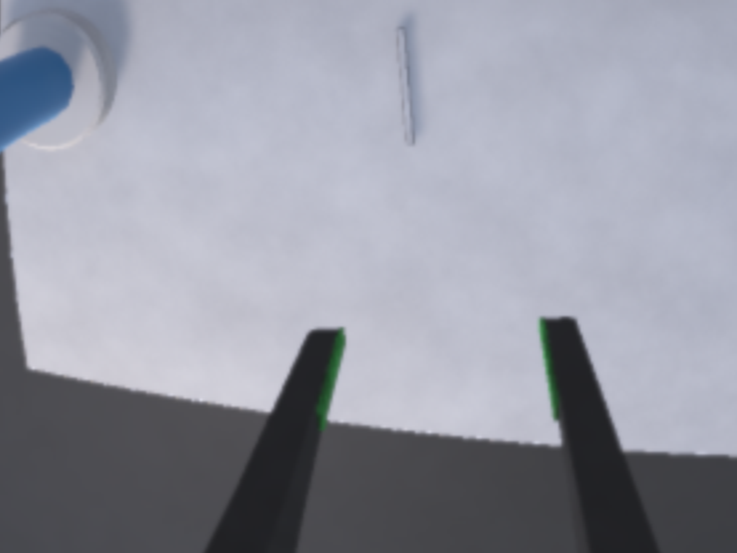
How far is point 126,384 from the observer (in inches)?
22.12

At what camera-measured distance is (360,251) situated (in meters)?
0.492

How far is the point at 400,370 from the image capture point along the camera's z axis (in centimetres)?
53.0

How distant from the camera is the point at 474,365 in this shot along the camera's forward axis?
523 millimetres

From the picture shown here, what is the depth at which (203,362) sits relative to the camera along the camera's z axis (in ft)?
1.787

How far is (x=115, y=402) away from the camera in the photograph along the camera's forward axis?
1590mm

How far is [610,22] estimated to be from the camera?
1.349 ft

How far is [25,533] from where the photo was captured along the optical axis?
1.837 metres
